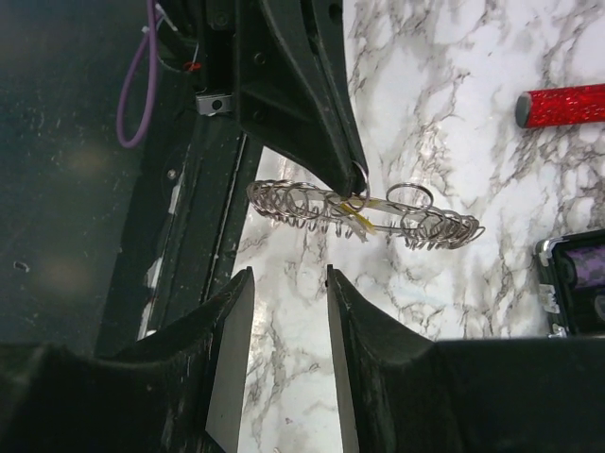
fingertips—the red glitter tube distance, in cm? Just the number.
39.2
